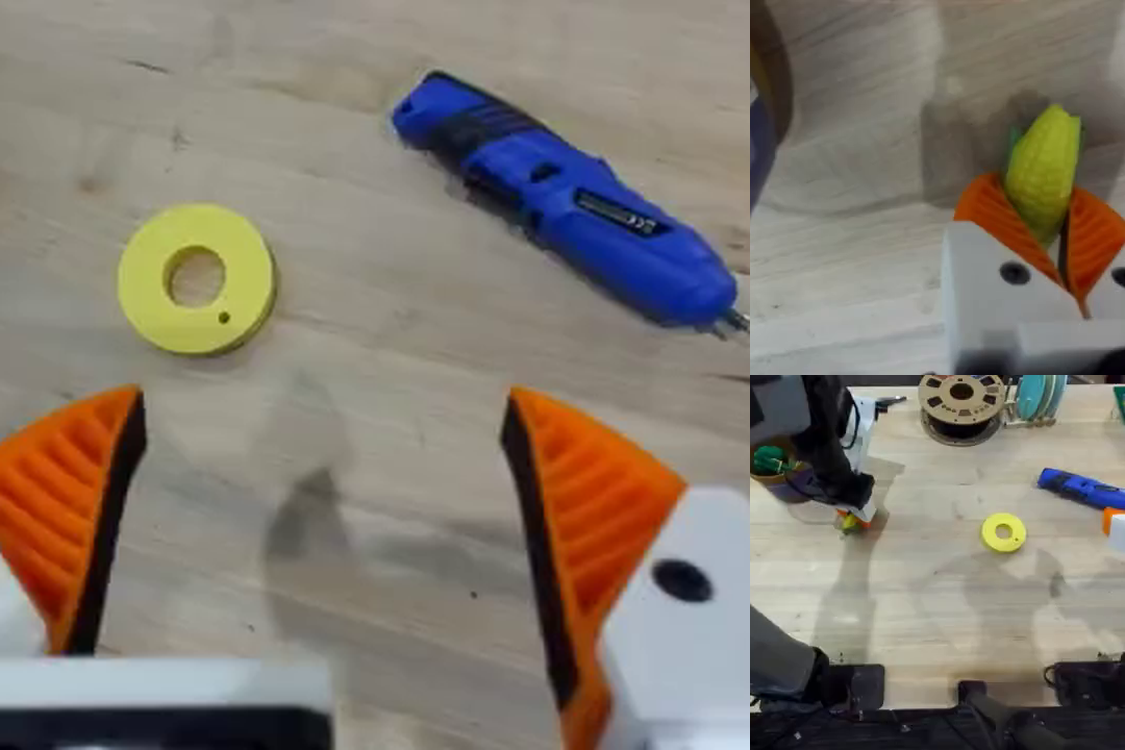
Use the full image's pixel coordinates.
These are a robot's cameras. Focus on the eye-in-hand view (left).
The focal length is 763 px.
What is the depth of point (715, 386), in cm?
41.4
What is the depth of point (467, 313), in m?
0.432
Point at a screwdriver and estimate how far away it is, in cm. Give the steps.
Position in the image: (565, 198)
Opposite edges: (415, 84), (741, 332)
Size in pixels = √((741 − 415)² + (332 − 84)²) = 410 px
True size ≈ 22.7 cm
Distance = focal length × true size / size in pixels = 763 × 22.7 / 410 = 42.2 cm
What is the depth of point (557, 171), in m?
0.405
